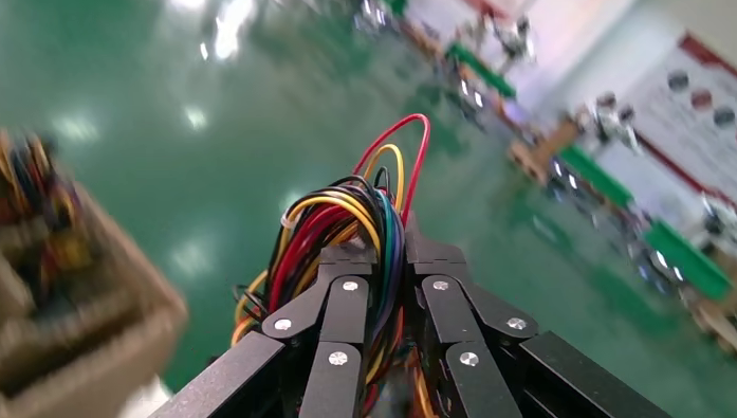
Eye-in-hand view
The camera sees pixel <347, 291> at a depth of 113 mm.
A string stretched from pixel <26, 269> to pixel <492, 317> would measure 460 mm.
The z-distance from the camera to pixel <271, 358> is 88 mm.
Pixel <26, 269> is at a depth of 409 mm.
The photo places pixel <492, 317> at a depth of 102 mm.
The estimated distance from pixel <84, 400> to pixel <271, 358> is 338 mm.
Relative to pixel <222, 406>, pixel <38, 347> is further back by 269 mm.
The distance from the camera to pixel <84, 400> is 337 mm.
